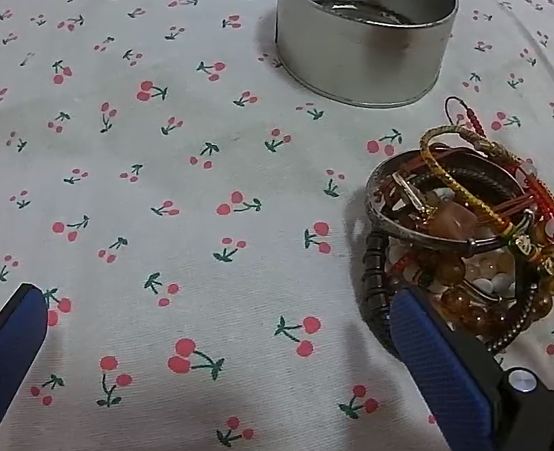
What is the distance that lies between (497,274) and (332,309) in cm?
7.4

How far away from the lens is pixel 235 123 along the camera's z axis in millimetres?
201

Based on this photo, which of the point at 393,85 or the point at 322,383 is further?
the point at 393,85

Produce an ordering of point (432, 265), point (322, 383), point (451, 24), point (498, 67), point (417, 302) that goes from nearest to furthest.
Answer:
1. point (417, 302)
2. point (322, 383)
3. point (432, 265)
4. point (451, 24)
5. point (498, 67)

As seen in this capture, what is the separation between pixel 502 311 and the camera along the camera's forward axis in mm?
148

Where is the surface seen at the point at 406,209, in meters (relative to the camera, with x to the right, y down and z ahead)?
(0.048, -0.005, 0.151)

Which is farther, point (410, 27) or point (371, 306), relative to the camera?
point (410, 27)

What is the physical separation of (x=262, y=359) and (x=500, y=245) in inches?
3.52

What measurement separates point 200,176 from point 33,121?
0.359 feet

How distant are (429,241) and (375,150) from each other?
7.0cm

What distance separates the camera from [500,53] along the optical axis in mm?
225

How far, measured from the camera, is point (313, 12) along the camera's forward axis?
0.572 ft

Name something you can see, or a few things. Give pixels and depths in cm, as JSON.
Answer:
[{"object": "round metal tin", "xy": [367, 32], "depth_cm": 17.0}, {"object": "cherry-print sheet", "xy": [81, 149], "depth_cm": 20.3}]

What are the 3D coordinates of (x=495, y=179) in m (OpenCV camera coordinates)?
(0.092, -0.016, 0.159)

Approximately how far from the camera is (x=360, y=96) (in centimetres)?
20.3

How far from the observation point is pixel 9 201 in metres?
0.184

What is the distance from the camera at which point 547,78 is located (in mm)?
217

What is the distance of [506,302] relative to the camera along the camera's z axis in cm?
15.1
